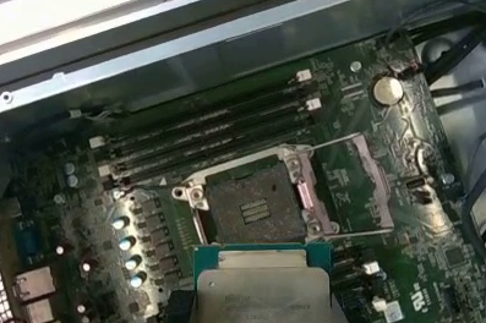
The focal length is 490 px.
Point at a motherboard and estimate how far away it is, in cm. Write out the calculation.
Location: (342, 138)
Opposite edges: (20, 297), (461, 189)
Apparent size = √((461 − 20)² + (297 − 189)²) = 454 px
Real size ≈ 30.1 cm
Distance from the camera = focal length × real size / apparent size = 490 × 30.1 / 454 = 32.5 cm
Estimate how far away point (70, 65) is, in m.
0.199
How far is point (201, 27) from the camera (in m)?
0.200
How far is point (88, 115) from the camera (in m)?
0.319
